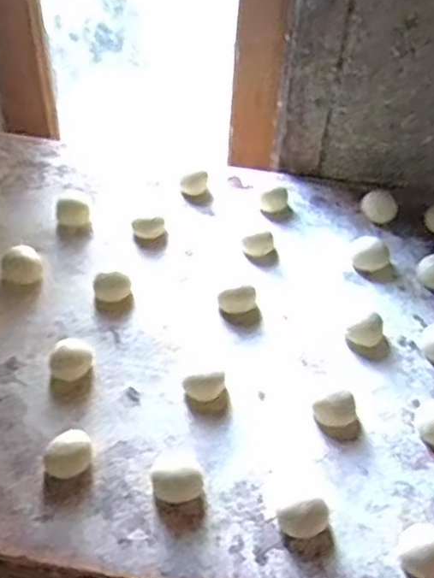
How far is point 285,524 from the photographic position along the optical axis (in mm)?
445

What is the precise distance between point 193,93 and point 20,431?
1.499ft

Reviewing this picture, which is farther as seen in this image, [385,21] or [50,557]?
[385,21]

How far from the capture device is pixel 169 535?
1.466ft

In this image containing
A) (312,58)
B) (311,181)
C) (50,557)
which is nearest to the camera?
(50,557)

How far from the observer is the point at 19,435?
49.4 centimetres

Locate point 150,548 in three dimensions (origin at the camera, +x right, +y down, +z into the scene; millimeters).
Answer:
(-44, 170, 441)

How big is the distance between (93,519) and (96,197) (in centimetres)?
33.1

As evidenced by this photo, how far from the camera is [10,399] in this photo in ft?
1.68

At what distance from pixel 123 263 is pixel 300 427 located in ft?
0.73

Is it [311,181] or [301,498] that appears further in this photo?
[311,181]

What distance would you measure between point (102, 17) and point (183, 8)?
9.3cm

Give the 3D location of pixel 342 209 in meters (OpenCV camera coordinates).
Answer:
(0.126, -0.080, 0.672)

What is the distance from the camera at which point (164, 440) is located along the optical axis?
0.49 m

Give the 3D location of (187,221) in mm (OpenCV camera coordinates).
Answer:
(-29, -65, 652)

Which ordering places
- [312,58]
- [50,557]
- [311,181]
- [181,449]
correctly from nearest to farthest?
[50,557], [181,449], [312,58], [311,181]

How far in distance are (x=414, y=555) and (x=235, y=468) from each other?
133 millimetres

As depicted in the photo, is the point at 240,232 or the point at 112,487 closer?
the point at 112,487

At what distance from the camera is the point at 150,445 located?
1.607ft

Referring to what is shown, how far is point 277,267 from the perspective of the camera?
0.62 meters

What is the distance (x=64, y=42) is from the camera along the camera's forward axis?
30.20 inches

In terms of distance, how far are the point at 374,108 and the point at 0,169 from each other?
1.241ft

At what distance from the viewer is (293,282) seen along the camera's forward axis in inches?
23.74
